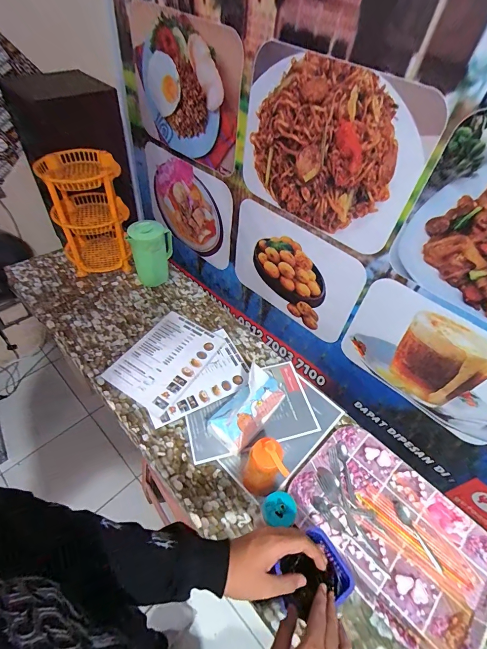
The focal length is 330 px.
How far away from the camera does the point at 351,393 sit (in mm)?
1426

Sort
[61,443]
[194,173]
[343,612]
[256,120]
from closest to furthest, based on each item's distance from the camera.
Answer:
[343,612]
[256,120]
[194,173]
[61,443]

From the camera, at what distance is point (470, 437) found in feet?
3.615

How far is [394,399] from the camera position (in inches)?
50.10

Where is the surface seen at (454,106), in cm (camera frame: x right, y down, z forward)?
(44.4, -45.9, 69.6)

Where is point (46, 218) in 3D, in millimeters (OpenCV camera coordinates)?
(-871, -469, 1461)

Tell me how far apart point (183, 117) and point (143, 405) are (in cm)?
104.1

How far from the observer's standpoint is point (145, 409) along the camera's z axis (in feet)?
2.765

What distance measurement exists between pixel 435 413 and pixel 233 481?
31.71 inches

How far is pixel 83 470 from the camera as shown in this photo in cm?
150.5

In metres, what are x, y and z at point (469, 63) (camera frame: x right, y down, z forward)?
(0.440, -0.506, 0.642)

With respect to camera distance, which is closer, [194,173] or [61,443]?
[194,173]

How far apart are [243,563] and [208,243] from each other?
1324mm

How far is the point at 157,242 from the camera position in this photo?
1018 millimetres

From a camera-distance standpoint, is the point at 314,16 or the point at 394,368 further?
the point at 394,368

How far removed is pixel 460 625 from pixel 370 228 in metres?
0.924

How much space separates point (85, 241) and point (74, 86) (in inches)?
19.64

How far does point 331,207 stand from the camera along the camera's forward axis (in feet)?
3.312

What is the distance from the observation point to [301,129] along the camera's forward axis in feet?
3.151

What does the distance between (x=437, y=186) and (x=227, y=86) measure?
0.753m

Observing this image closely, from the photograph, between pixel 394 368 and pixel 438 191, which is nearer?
pixel 438 191

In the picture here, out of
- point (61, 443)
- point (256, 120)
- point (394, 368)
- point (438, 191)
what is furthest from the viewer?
point (61, 443)

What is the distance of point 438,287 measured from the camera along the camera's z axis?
909 millimetres
